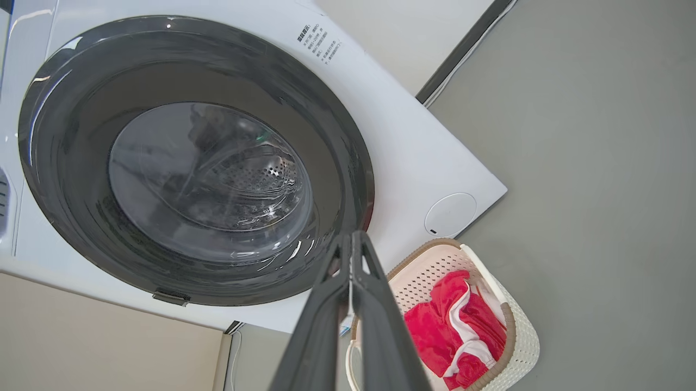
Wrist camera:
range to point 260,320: 63 cm.
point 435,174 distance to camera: 46 cm.
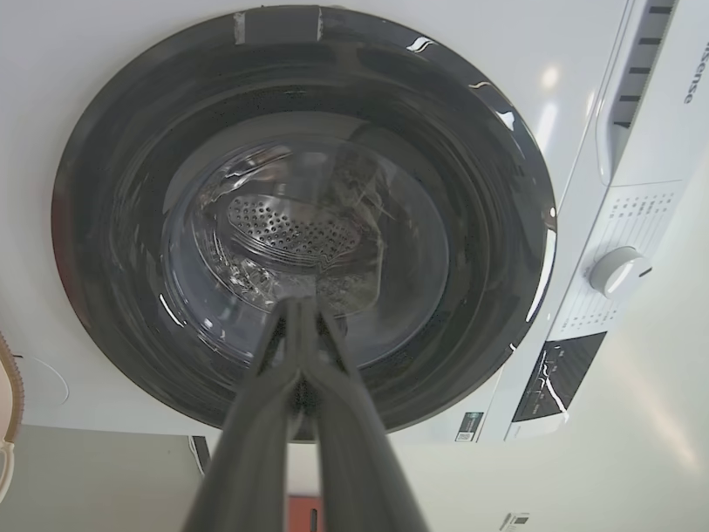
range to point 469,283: 44 cm.
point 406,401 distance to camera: 50 cm.
